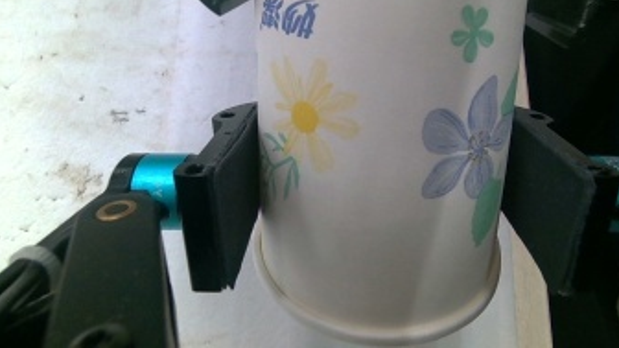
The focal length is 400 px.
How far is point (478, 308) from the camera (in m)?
0.078
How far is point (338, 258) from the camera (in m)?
0.069
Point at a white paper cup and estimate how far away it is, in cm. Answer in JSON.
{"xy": [380, 118], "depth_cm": 6.1}
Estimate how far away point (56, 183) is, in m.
0.169
